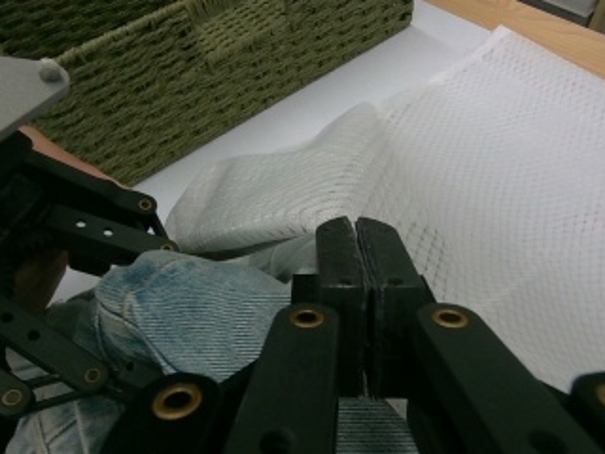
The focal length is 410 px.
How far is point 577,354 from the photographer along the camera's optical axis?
0.761 feet

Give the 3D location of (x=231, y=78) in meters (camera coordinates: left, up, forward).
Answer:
(0.060, 0.127, 0.354)

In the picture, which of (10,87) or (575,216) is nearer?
(10,87)

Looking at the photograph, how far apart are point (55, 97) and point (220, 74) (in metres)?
0.25

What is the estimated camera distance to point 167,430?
0.168ft

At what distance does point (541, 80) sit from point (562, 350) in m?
0.24

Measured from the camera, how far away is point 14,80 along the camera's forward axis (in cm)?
10.8

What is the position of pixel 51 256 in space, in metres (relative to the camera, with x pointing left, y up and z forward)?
(0.103, -0.012, 0.172)

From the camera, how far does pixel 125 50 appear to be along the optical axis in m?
0.29

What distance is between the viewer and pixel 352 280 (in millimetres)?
81

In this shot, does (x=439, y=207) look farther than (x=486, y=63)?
No

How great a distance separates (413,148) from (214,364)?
27.2 centimetres

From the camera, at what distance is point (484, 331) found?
6.6 centimetres

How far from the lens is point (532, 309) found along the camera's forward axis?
0.822ft

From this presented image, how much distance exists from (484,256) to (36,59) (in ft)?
1.71

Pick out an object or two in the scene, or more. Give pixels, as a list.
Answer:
- white mesh laundry bag (558, 190)

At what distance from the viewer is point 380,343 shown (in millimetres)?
79

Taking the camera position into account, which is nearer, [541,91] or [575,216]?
[575,216]
